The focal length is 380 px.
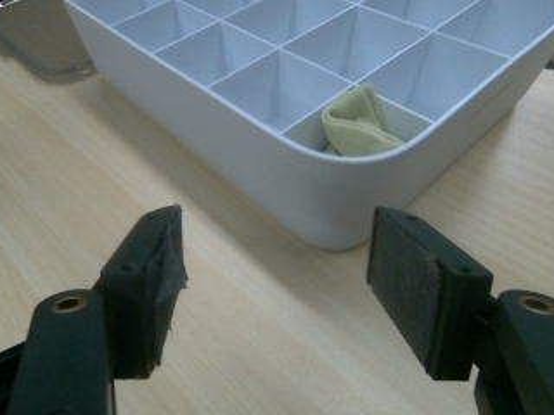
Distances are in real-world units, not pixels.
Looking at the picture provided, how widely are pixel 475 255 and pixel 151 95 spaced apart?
218 millimetres

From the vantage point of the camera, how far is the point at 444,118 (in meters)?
0.163

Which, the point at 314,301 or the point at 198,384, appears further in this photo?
the point at 314,301

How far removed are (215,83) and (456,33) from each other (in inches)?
7.02

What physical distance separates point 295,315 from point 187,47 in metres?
0.197

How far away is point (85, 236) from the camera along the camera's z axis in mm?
227

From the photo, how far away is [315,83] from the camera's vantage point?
239mm

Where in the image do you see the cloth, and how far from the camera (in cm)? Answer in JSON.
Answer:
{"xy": [355, 121], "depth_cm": 20.3}

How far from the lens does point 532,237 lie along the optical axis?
221 mm

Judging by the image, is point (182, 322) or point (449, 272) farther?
point (182, 322)

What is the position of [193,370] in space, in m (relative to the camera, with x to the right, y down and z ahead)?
(-0.041, 0.079, 0.178)

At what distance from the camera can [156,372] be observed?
0.177 m

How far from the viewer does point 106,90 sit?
0.319 metres

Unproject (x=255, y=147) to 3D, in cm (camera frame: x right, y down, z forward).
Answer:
(-1.1, -2.8, 18.0)

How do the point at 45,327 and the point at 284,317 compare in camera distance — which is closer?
the point at 45,327

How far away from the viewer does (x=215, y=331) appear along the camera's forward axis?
0.622 ft

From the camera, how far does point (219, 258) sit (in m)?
0.216

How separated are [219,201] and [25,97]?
22.6 cm
